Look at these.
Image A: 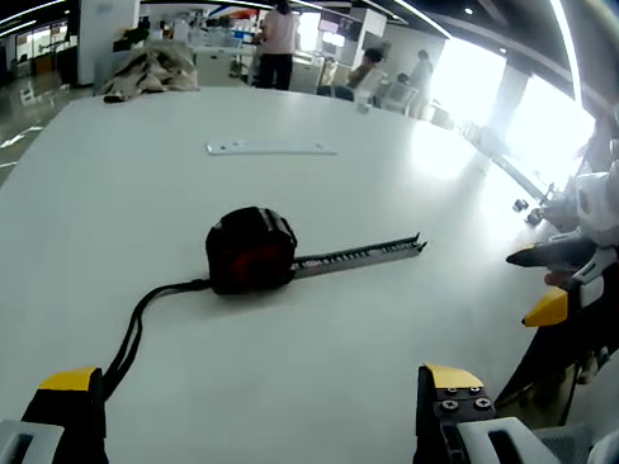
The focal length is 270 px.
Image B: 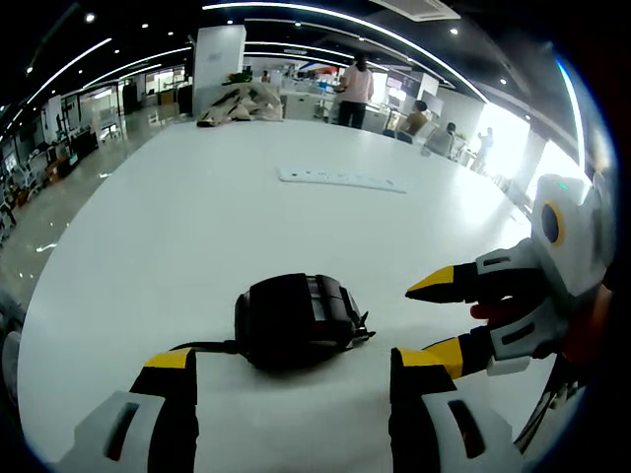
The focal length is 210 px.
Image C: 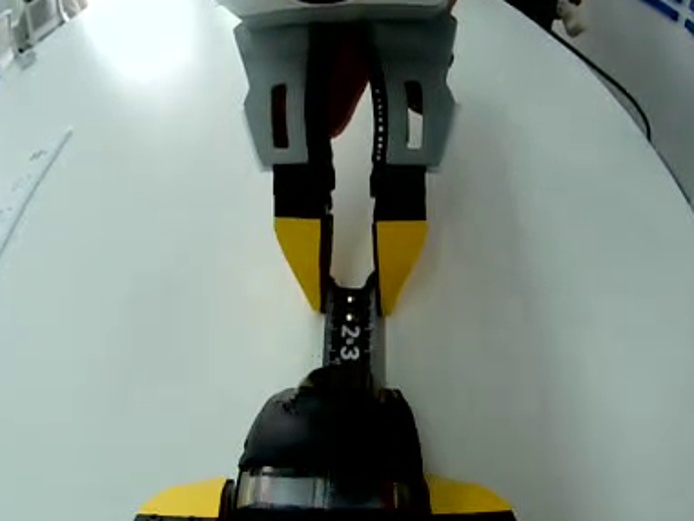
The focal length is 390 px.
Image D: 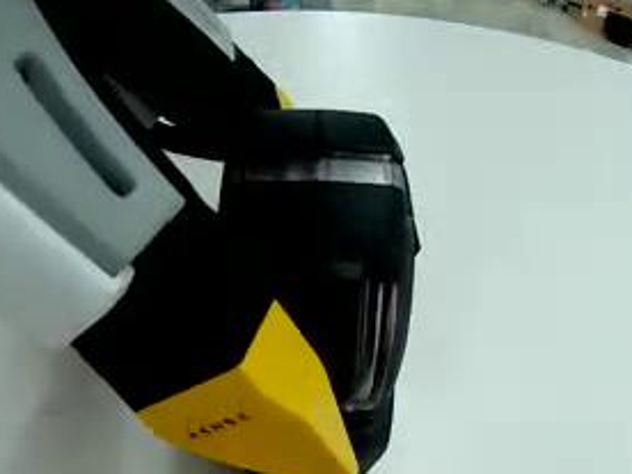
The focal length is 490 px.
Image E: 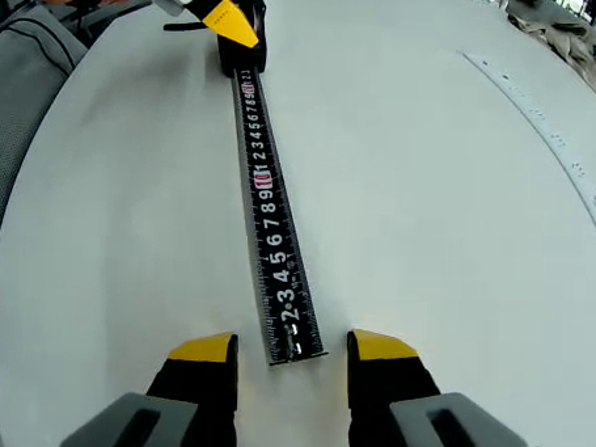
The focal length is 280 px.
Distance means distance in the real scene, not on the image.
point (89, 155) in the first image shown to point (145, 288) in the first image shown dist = 36.2 cm
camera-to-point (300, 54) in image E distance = 25.2 cm
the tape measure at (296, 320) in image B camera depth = 11.1 cm
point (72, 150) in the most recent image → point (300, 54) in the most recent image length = 25.4 cm
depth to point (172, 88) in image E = 22.9 cm
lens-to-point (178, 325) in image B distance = 16.8 cm
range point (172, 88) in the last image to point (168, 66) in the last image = 5.6 cm
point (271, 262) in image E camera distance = 13.6 cm
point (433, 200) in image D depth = 23.5 cm
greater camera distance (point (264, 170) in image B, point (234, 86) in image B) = point (234, 86) in image B
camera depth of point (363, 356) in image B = 17.6 cm
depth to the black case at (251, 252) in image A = 23.1 cm
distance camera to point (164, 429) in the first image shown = 14.7 cm
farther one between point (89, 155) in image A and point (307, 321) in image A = point (89, 155) in image A
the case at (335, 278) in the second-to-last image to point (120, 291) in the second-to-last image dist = 4.5 cm
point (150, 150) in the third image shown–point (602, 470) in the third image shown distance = 36.3 cm
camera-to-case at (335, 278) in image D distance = 9.5 cm
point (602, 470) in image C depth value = 12.9 cm
